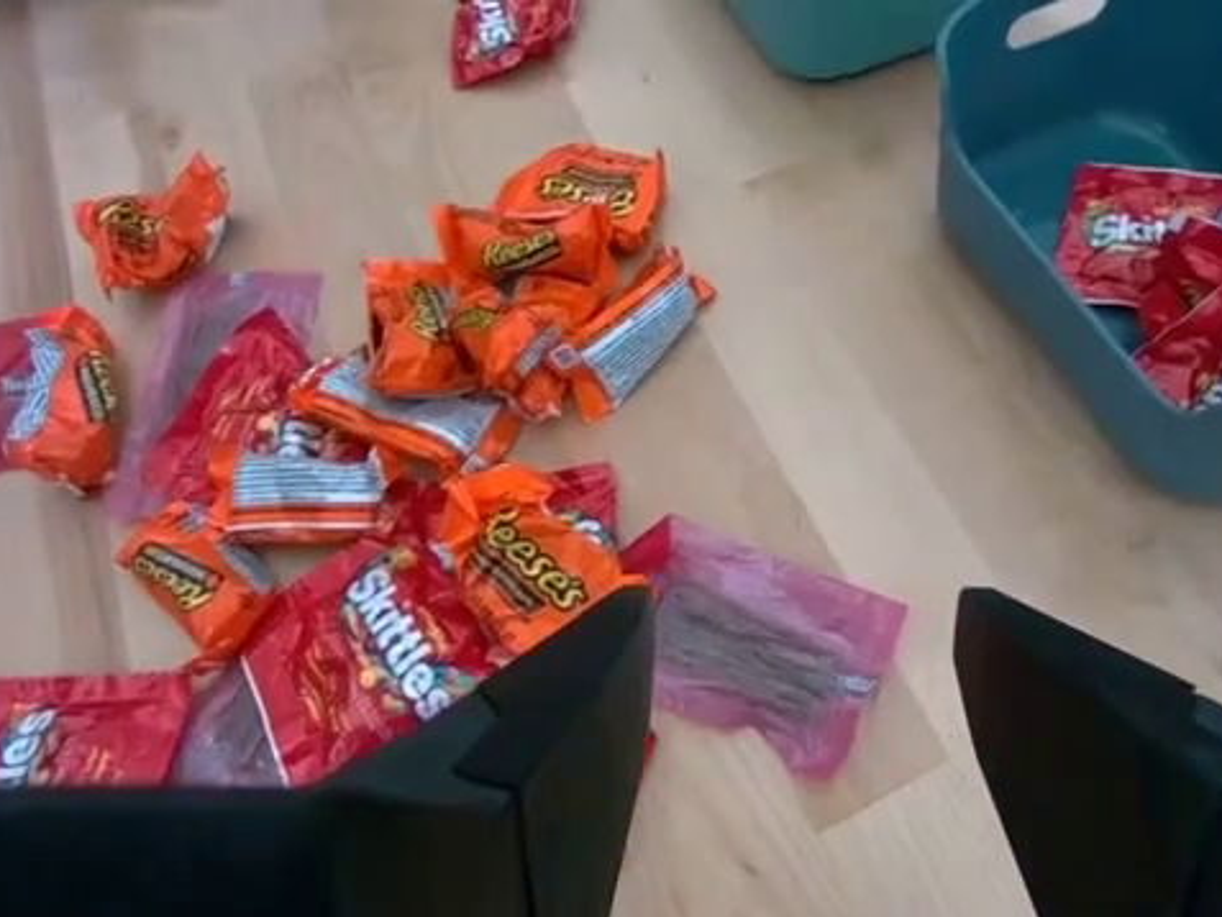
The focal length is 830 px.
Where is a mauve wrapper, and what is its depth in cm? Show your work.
Location: (764, 636)
Opposite edges: (710, 726), (776, 557)
Apparent size = √((776 - 710)² + (726 - 557)²) = 181 px
Actual size ≈ 6.1 cm
Depth = focal length × actual size / apparent size = 830 × 6.1 / 181 = 28.0 cm
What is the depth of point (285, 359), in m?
0.32
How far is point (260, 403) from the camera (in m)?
0.31
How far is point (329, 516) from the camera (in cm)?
27.9
